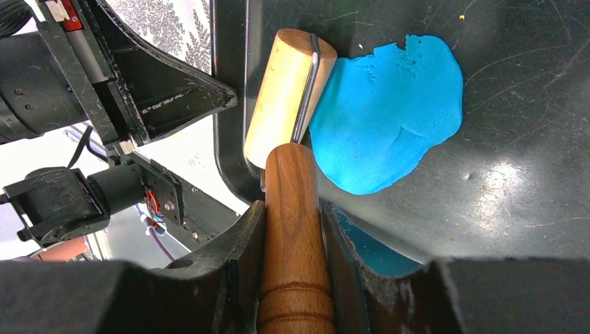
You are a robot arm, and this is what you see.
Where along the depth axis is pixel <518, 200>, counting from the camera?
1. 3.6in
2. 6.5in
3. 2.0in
2
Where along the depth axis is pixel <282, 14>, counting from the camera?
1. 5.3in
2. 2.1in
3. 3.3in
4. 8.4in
4
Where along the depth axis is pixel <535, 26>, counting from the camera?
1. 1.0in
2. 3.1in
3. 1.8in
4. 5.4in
4
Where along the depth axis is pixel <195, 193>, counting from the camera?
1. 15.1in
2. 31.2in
1
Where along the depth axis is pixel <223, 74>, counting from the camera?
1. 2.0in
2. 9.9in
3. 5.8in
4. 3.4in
2
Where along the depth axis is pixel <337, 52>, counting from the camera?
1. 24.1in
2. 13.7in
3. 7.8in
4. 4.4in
3
